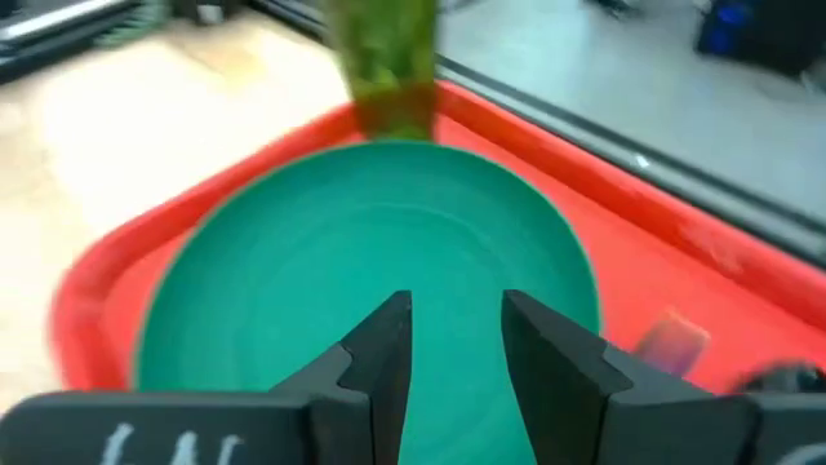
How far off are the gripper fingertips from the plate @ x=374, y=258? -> Looks like 17.7 cm.
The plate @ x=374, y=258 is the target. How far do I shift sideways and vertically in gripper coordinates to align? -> Move the gripper 3.8 cm left and 6.0 cm down.
